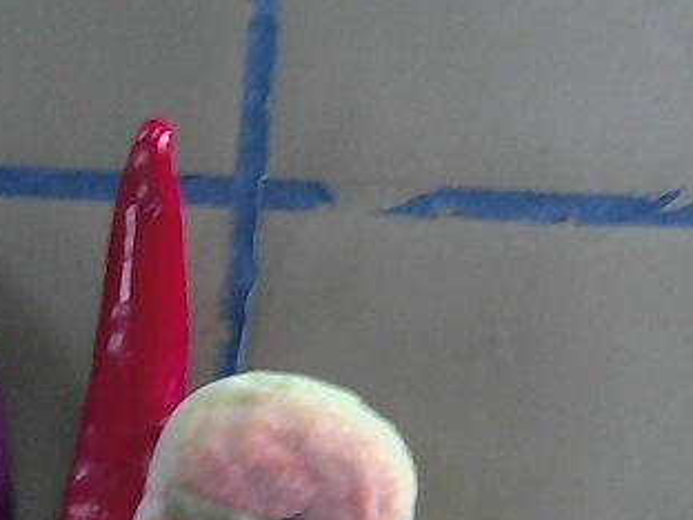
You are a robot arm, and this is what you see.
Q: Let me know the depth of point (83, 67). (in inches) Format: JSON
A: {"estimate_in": 14}
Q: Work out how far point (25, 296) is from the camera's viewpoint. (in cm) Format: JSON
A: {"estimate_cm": 33}
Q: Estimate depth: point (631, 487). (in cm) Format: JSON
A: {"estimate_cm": 30}
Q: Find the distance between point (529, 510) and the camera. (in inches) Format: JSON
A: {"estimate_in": 12}
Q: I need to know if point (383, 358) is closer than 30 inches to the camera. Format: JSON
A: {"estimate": true}
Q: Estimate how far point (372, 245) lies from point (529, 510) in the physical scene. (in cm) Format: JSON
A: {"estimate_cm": 10}
